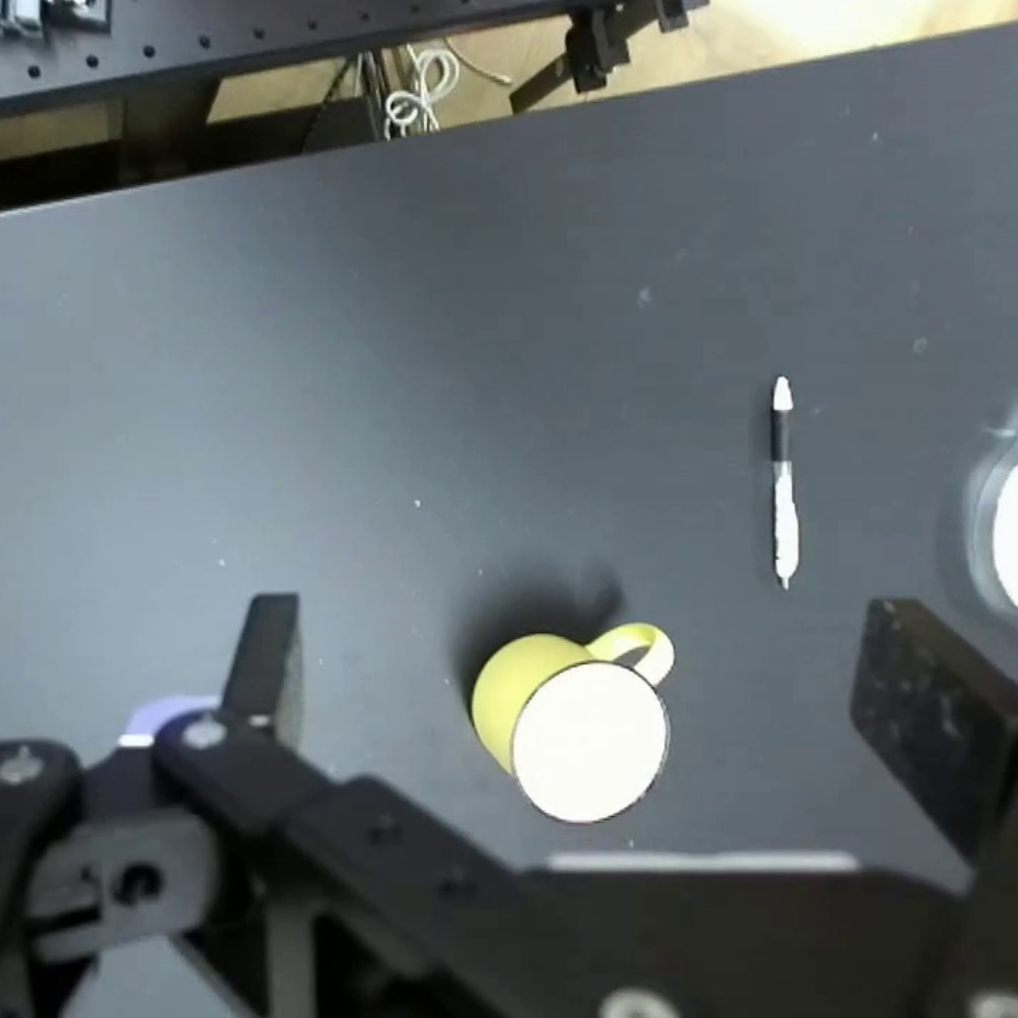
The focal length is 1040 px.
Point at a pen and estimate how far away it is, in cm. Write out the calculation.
Position in the image: (785, 393)
Endpoints: (781, 376), (788, 587)
Apparent span = sqrt((788 - 781)^2 + (587 - 376)^2) = 211 px
True span ≈ 14.1 cm
Distance = focal length * true span / apparent span = 1040 * 14.1 / 211 = 69.5 cm
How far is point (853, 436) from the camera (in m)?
0.700
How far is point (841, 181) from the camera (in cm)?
67.4
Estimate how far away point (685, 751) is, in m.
0.697
